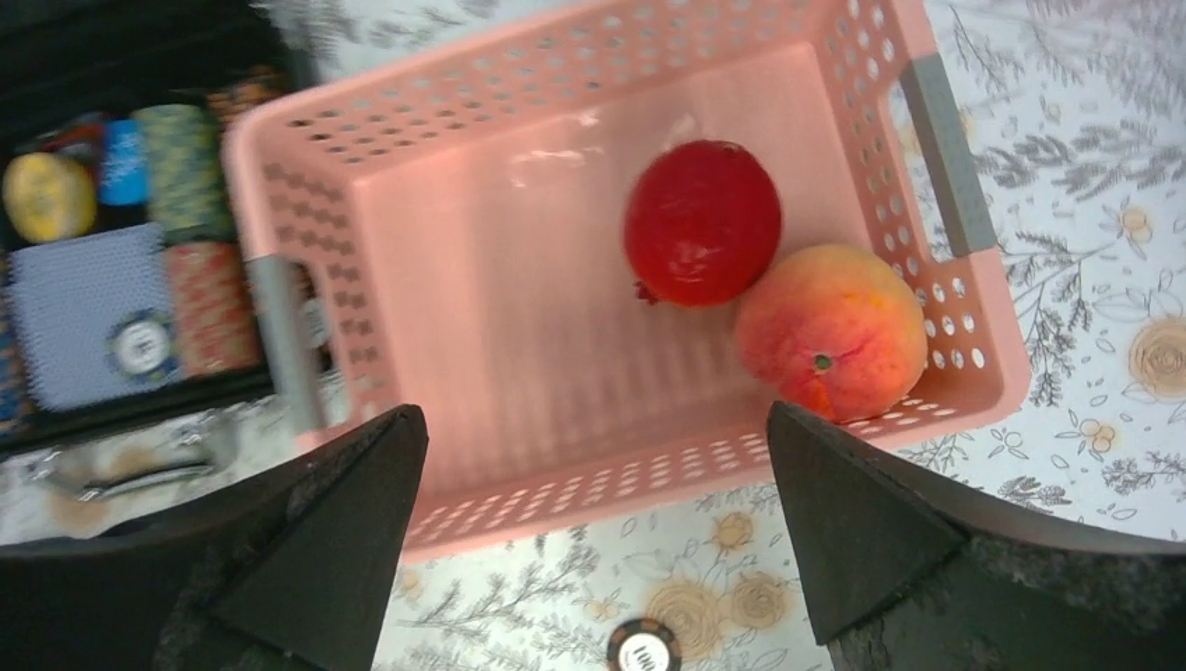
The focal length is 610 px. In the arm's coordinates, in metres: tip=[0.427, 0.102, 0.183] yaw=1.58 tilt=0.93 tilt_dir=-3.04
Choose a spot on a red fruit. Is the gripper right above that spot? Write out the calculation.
Red fruit: at (705, 208)
Going straight down, the gripper lands at: (639, 391)
Offset right in the image ≈ 0.033 m
Offset up in the image ≈ 0.079 m
Image right, in the arm's axes = (cos(yaw), sin(yaw)) = (cos(1.58), sin(1.58)) = (-0.009, 1.000)
Image up, in the arm's axes = (-sin(yaw), cos(yaw)) = (-1.000, -0.009)
Move = offset right * image right + offset up * image up = 0.033 * (-0.009, 1.000) + 0.079 * (-1.000, -0.009) = (-0.079, 0.032) m
Target = tip + move = (0.427, 0.102) + (-0.079, 0.032) = (0.348, 0.134) m
Length of the move = sqrt((-0.079)^2 + 0.032^2) = 0.085 m
Lined up (within 0.02 m)? 0.085 >= 0.02, so no
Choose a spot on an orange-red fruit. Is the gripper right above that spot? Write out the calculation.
Orange-red fruit: at (830, 334)
Going straight down, the gripper lands at: (639, 391)
Offset right in the image ≈ 0.082 m
Offset up in the image ≈ 0.025 m
Image right, in the arm's axes = (cos(yaw), sin(yaw)) = (cos(1.58), sin(1.58)) = (-0.009, 1.000)
Image up, in the arm's axes = (-sin(yaw), cos(yaw)) = (-1.000, -0.009)
Move = offset right * image right + offset up * image up = 0.082 * (-0.009, 1.000) + 0.025 * (-1.000, -0.009) = (-0.026, 0.082) m
Target = tip + move = (0.427, 0.102) + (-0.026, 0.082) = (0.401, 0.184) m
Length of the move = sqrt((-0.026)^2 + 0.082^2) = 0.086 m
Lined up (within 0.02 m)? 0.086 >= 0.02, so no
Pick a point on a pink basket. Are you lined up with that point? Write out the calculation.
Pink basket: at (434, 175)
Going straight down, the gripper lands at: (639, 391)
Offset right in the image ≈ -0.114 m
Offset up in the image ≈ 0.122 m
Image right, in the arm's axes = (cos(yaw), sin(yaw)) = (cos(1.58), sin(1.58)) = (-0.009, 1.000)
Image up, in the arm's axes = (-sin(yaw), cos(yaw)) = (-1.000, -0.009)
Move = offset right * image right + offset up * image up = -0.114 * (-0.009, 1.000) + 0.122 * (-1.000, -0.009) = (-0.121, -0.115) m
Target = tip + move = (0.427, 0.102) + (-0.121, -0.115) = (0.306, -0.013) m
Length of the move = sqrt((-0.121)^2 + (-0.115)^2) = 0.167 m
Lined up (within 0.02 m)? 0.167 >= 0.02, so no
